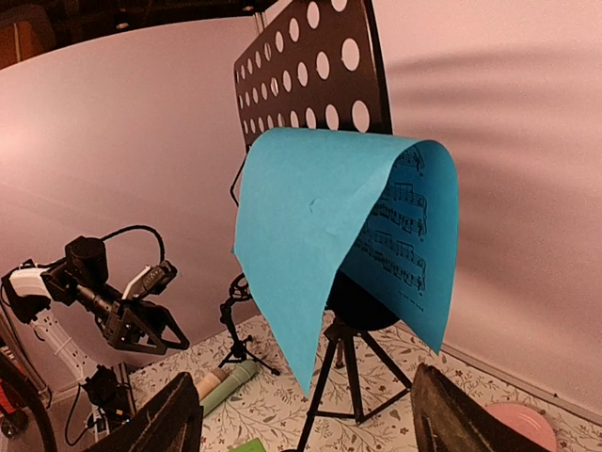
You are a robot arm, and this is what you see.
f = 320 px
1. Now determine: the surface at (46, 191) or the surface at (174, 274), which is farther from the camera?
surface at (46, 191)
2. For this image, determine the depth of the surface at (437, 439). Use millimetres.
76
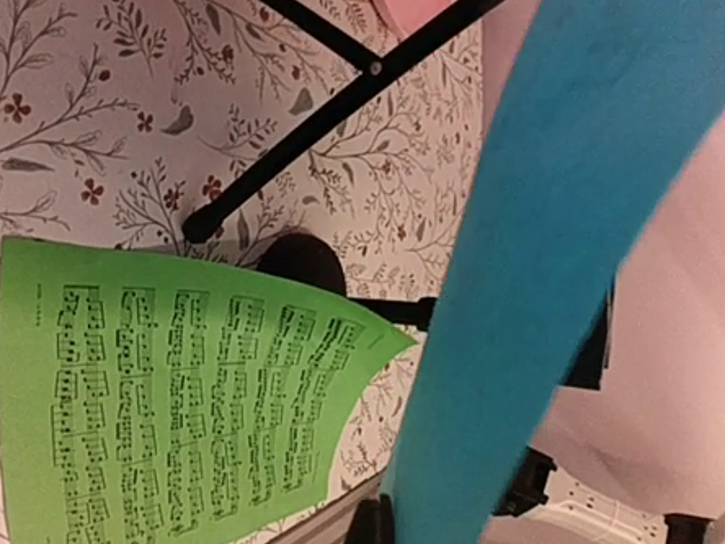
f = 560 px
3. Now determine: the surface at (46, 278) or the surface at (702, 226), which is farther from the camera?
surface at (702, 226)
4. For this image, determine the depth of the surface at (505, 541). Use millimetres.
859
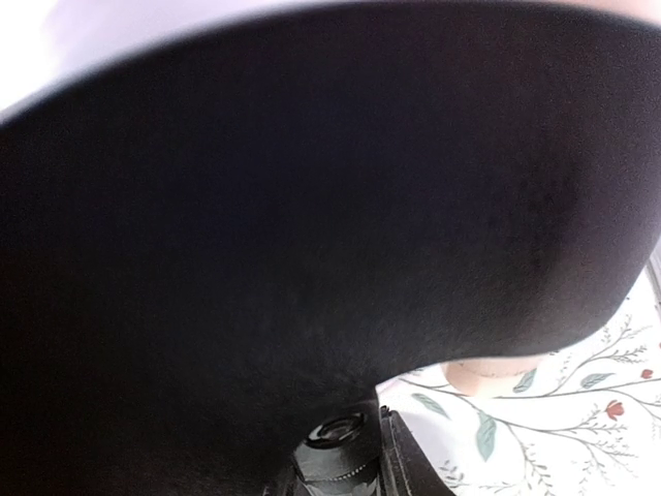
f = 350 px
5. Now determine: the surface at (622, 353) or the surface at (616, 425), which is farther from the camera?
surface at (622, 353)
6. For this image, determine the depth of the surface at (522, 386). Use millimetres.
218
